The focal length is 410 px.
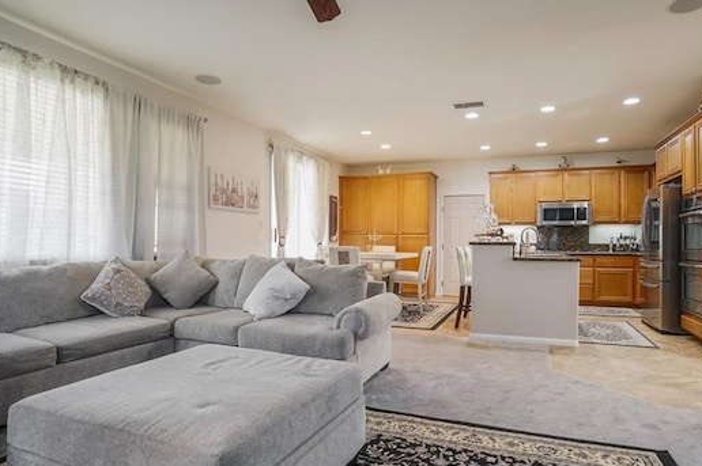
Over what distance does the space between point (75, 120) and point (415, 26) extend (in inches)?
111

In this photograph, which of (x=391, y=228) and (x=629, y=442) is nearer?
(x=629, y=442)

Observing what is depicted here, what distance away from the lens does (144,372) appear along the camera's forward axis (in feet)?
6.09

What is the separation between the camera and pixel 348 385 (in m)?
1.88

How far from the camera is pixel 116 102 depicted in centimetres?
383

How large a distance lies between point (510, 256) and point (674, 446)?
235 centimetres

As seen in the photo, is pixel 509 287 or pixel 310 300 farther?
pixel 509 287

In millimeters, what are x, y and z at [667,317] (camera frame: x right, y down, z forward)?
(3589, 956, 4493)

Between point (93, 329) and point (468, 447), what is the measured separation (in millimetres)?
2447

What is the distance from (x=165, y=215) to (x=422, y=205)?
182 inches

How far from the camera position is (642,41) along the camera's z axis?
314 cm

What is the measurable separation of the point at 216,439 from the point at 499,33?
3177mm

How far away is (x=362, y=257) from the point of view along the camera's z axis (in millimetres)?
5990

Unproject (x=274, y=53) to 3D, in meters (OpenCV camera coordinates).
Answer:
(-0.63, -1.50, 3.55)

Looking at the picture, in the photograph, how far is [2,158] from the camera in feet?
9.95

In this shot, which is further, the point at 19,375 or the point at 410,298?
the point at 410,298

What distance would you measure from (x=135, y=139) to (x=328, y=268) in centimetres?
222

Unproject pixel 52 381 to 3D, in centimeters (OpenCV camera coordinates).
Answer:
(-170, 85, 244)

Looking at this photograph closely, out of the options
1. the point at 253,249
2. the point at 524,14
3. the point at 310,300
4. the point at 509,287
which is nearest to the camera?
the point at 524,14

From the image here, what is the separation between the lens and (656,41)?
314 centimetres

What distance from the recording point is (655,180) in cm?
583

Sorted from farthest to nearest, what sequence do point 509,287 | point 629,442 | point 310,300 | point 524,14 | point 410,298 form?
point 410,298, point 509,287, point 310,300, point 524,14, point 629,442

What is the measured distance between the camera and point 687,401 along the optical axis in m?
2.59
